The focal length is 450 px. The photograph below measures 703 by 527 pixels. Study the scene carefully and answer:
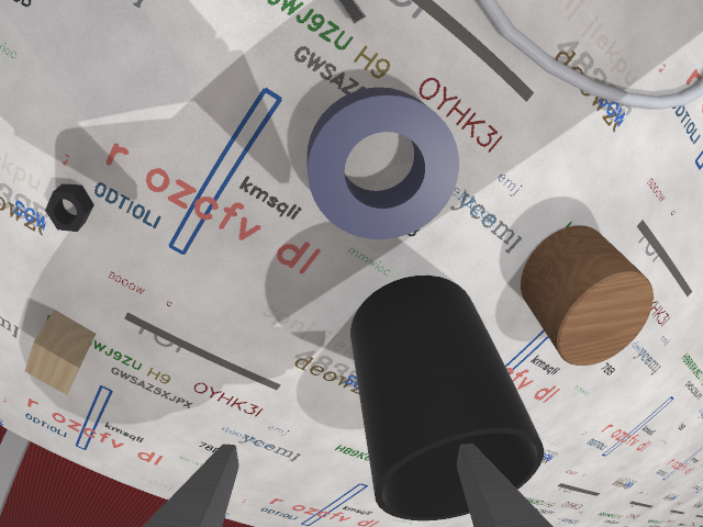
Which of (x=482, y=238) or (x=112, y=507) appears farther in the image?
(x=112, y=507)

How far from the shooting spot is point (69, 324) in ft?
0.692

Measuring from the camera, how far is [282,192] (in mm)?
191

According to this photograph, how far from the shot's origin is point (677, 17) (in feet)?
0.518

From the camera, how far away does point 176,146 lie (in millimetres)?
174

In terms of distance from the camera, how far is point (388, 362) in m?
0.182

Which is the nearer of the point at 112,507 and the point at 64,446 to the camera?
the point at 64,446

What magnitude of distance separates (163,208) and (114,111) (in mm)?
49

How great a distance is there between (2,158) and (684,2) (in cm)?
34.3

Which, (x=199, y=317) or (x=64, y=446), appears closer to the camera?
(x=199, y=317)

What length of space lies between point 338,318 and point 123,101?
0.148 meters

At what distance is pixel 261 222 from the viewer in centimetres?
19.8

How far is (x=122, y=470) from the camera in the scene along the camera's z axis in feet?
0.960

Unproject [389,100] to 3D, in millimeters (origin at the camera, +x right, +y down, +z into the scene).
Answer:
(14, -60, 156)

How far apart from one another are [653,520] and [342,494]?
1.964 ft

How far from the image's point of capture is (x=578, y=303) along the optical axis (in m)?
0.181

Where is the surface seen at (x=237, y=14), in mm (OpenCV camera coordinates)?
(-43, -96, 150)
